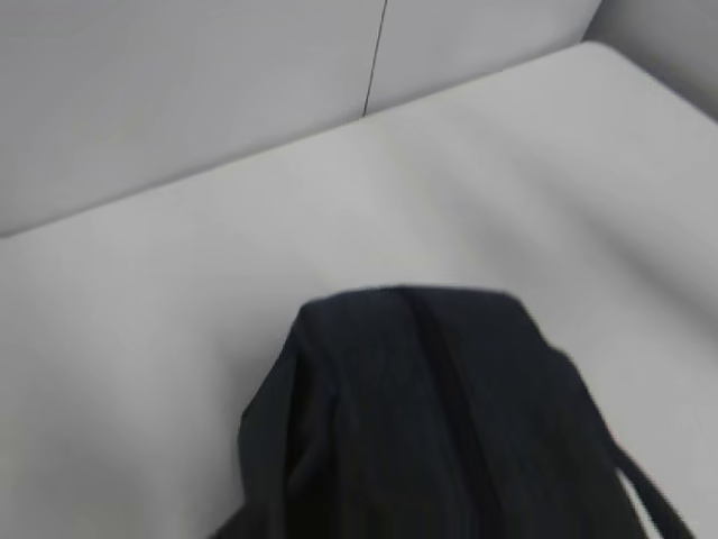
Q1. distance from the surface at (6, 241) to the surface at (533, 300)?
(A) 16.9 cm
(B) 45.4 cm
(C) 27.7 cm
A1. B

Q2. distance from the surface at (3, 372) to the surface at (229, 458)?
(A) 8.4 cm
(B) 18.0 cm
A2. B

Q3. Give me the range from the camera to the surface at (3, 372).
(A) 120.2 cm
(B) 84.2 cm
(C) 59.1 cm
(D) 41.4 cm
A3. D

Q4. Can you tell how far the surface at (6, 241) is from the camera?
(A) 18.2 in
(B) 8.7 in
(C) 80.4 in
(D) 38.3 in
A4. A

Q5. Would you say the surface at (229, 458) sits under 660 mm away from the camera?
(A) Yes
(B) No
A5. A

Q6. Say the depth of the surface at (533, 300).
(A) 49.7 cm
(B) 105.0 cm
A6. A

